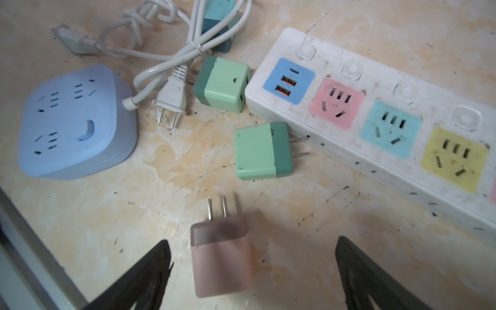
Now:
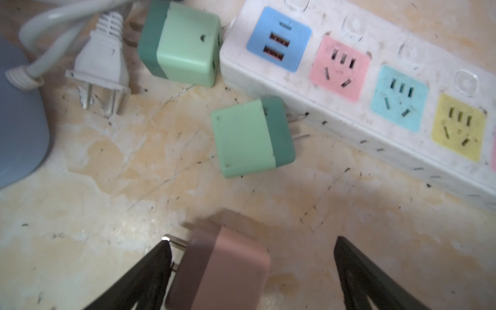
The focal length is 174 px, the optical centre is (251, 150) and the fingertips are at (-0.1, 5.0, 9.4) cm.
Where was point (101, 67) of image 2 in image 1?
[171, 98]
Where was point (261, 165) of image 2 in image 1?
[265, 172]
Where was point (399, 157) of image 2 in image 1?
[392, 181]
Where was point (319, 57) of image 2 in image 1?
[318, 94]
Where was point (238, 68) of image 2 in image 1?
[256, 101]
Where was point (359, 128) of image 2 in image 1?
[349, 150]
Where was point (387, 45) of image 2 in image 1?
[381, 84]
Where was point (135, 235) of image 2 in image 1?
[175, 211]
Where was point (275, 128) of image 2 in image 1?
[278, 145]
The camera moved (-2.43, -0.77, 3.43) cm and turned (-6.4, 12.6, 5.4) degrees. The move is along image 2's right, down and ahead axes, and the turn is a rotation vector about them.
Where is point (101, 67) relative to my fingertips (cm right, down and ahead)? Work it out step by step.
In image 1: (171, 98)
Lens distortion: small
Without the rotation = (171, 98) rotated by (6.4, -12.6, -5.4) degrees = (107, 78)
Parallax in y = 78 - 67 = 11 px
Pixels from centre = 78 - 150 = -72 px
Depth = (focal length · move down - pixels from centre · move ahead) / parallax = (174 · (-0.77) - (-72) · 3.43) / 11 = (-133.98 - (-246.96)) / 11 = 112.98 / 11 = 10.3 cm
Right of the camera ≈ -8.9 cm
Down from the camera ≈ -4.7 cm
Offset = (right, down, depth) - fingertips = (-8.9, -4.7, 10.3) - (-0.1, 5.0, 9.4) = (-8.8, -9.7, 0.9) cm
Would closing now pinch that exact spot? no
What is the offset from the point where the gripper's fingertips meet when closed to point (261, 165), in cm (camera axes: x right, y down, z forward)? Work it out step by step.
In image 1: (265, 172)
Lens distortion: small
Without the rotation = (265, 172) rotated by (6.4, -12.6, -5.4) degrees = (228, 153)
Parallax in x = 228 - 261 = -33 px
Pixels from centre = 228 - 251 = -23 px
Depth = (focal length · move right - pixels from centre · move ahead) / parallax = (174 · (-2.43) - (-23) · 3.43) / (-33) = (-422.82 - (-78.89)) / (-33) = -343.93 / (-33) = 10.4 cm
Right of the camera = (x - centre x) · depth / focal length = (261 - 251) · 10.4 / 174 = 0.6 cm
Down from the camera = (y - centre y) · depth / focal length = (165 - 150) · 10.4 / 174 = 0.9 cm
Offset = (right, down, depth) - fingertips = (0.6, 0.9, 10.4) - (-0.1, 5.0, 9.4) = (0.7, -4.1, 1.0) cm
Would closing now pinch that exact spot? no
